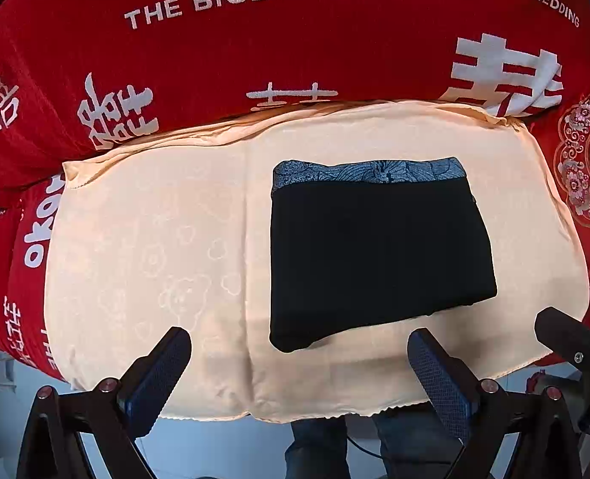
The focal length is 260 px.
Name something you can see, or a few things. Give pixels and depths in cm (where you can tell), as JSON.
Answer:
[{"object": "black pants", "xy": [377, 253]}, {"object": "peach cloth", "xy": [147, 240], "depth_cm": 35.2}, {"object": "red sofa", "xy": [254, 49], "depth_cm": 29.9}]

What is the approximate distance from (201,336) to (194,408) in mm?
108

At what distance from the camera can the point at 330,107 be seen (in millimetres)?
427

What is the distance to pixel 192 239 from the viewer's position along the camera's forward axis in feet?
1.144

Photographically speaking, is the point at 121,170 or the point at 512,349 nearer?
the point at 512,349

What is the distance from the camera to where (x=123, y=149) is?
1.399ft

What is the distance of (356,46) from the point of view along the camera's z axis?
30.4 centimetres

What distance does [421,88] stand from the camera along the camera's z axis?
1.226 feet

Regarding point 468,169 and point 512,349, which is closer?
point 512,349

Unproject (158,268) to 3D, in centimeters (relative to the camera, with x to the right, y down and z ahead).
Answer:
(-19.3, 3.9, 33.6)

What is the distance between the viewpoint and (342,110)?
426mm

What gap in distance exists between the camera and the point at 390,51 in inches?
12.19

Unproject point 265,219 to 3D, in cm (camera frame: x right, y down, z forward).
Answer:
(-4.0, -2.8, 35.6)

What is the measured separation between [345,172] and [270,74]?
0.207 metres

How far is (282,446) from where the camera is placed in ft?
2.287

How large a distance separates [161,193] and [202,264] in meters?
0.148

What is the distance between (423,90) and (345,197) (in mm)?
286
